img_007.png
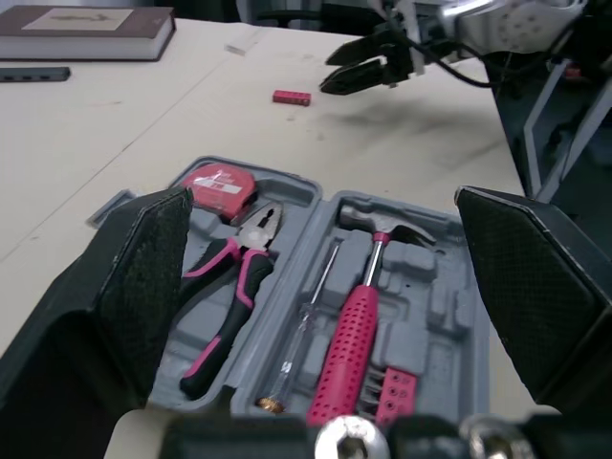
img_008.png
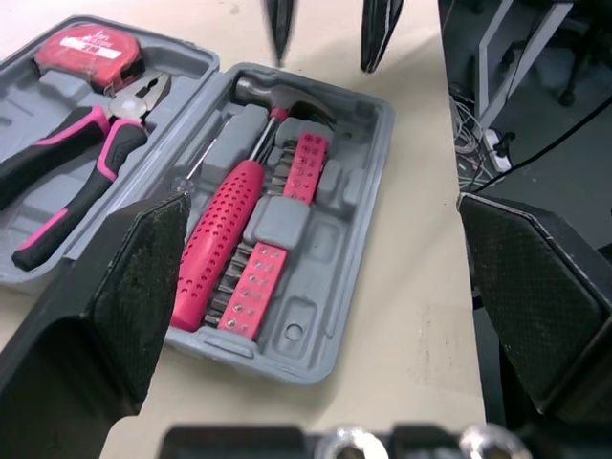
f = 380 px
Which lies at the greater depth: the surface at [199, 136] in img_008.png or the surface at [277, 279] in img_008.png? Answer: The surface at [199, 136] in img_008.png is the more distant one.
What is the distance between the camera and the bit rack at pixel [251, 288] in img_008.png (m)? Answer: It's roughly 0.170 metres from the lens.
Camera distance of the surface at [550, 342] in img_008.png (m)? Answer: Estimated at 0.064 metres.
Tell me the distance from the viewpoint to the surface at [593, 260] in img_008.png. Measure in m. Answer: The depth is 0.061 metres.
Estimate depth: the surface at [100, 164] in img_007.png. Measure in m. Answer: I'd say 0.370 metres.
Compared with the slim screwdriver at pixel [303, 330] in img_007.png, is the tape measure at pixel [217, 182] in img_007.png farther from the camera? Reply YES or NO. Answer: YES.
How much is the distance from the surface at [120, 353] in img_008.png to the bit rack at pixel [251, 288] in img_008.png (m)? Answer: The distance is about 0.109 metres.
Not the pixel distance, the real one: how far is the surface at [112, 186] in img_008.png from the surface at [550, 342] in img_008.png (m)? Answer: Looks like 0.191 metres.
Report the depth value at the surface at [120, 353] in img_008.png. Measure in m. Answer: Roughly 0.061 metres.
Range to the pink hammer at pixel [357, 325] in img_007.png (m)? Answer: Roughly 0.213 metres.
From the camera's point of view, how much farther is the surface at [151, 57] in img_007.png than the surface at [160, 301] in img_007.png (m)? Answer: About 0.484 metres further away.
